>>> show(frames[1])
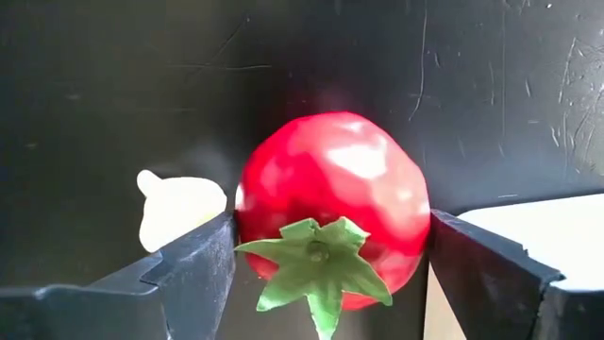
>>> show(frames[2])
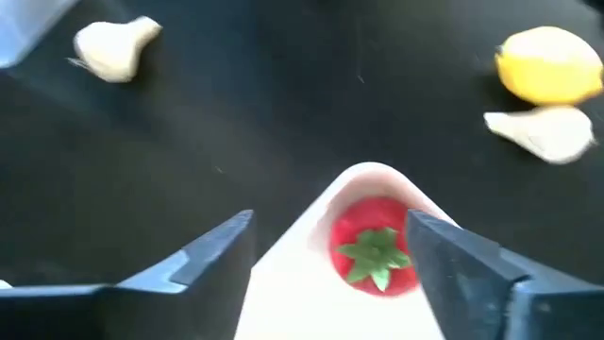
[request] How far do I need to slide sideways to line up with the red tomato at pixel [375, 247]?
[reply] Right by 3.1 cm
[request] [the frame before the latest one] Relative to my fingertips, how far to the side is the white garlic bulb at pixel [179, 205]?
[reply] Left by 6.3 cm
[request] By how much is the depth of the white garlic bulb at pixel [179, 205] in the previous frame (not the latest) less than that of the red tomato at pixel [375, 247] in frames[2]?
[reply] 6.4 cm
